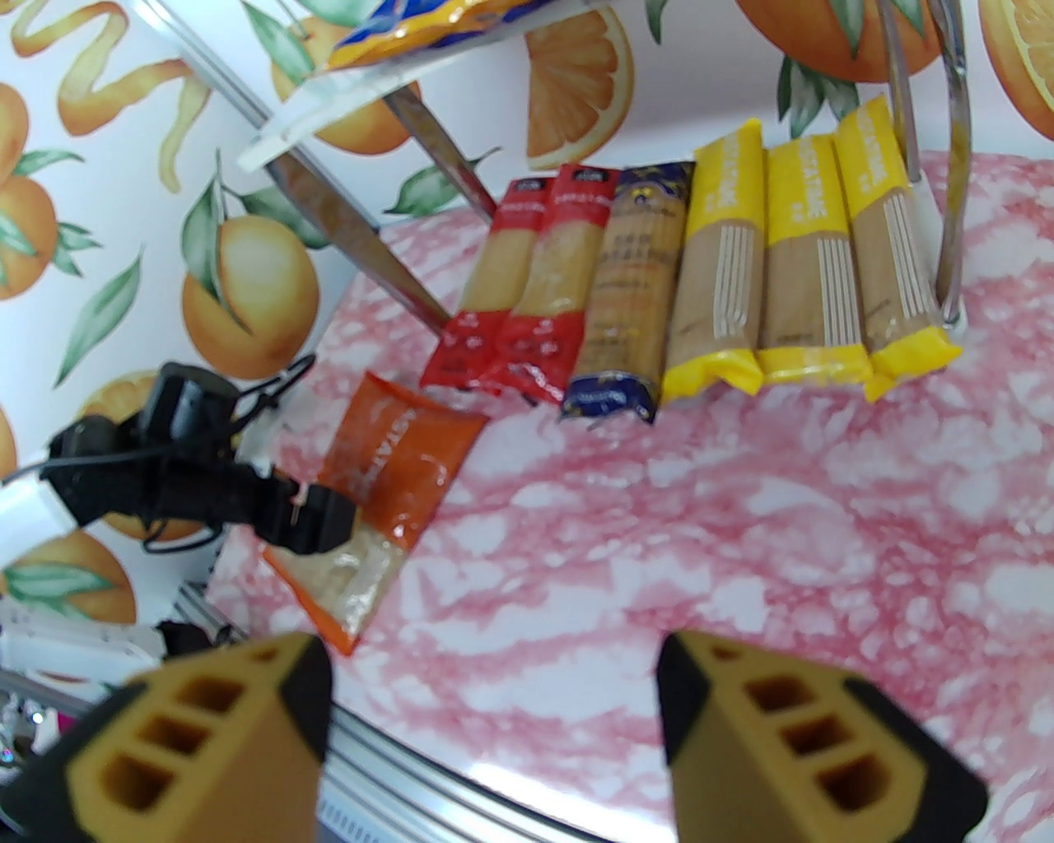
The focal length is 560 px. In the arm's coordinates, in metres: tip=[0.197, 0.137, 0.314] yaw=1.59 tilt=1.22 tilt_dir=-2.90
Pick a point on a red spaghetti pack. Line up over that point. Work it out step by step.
Red spaghetti pack: pixel (463, 356)
Spot straight below the gripper: (734, 716)
Offset right in the picture ≈ -0.156 m
Offset up in the picture ≈ 0.320 m
Picture right, in the arm's axes = (cos(yaw), sin(yaw)) = (cos(1.59), sin(1.59)) = (-0.019, 1.000)
Picture up, in the arm's axes = (-sin(yaw), cos(yaw)) = (-1.000, -0.019)
Move = offset right * picture right + offset up * picture up = -0.156 * (-0.019, 1.000) + 0.320 * (-1.000, -0.019) = (-0.317, -0.162) m
New position = tip + move = (0.197, 0.137) + (-0.317, -0.162) = (-0.120, -0.025) m
Distance to move = sqrt((-0.317)^2 + (-0.162)^2) = 0.356 m
Lined up already (within 0.02 m)? 0.356 >= 0.02, so no
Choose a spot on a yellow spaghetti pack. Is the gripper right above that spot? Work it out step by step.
Yellow spaghetti pack: pixel (909, 343)
Spot straight below the gripper: (734, 716)
Offset right in the picture ≈ 0.178 m
Offset up in the picture ≈ 0.173 m
Picture right, in the arm's axes = (cos(yaw), sin(yaw)) = (cos(1.59), sin(1.59)) = (-0.019, 1.000)
Picture up, in the arm's axes = (-sin(yaw), cos(yaw)) = (-1.000, -0.019)
Move = offset right * picture right + offset up * picture up = 0.178 * (-0.019, 1.000) + 0.173 * (-1.000, -0.019) = (-0.176, 0.175) m
New position = tip + move = (0.197, 0.137) + (-0.176, 0.175) = (0.021, 0.312) m
Distance to move = sqrt((-0.176)^2 + 0.175^2) = 0.248 m
Lined up (within 0.02 m)? 0.248 >= 0.02, so no
